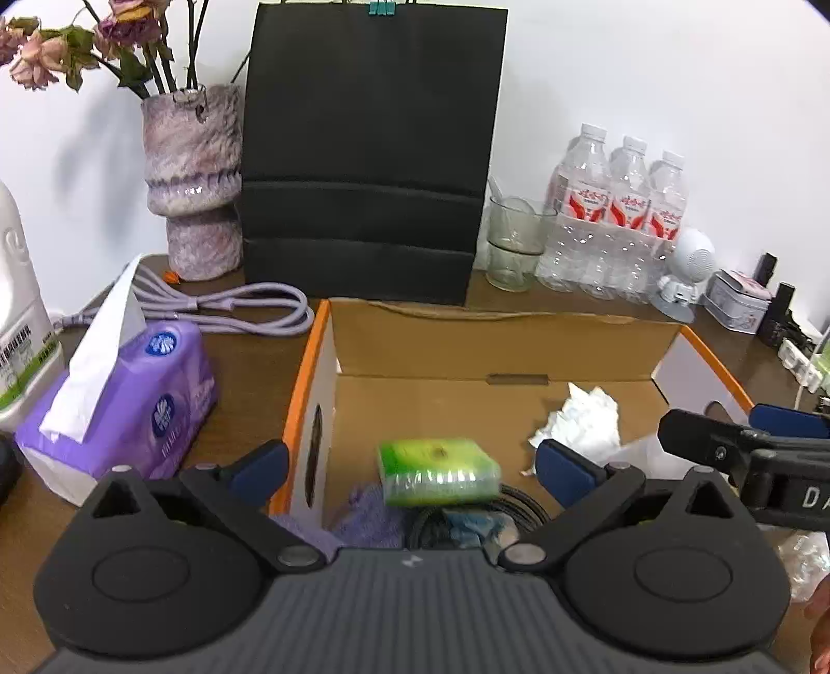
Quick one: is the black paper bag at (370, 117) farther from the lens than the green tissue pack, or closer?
farther

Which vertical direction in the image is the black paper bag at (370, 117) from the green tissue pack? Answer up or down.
up

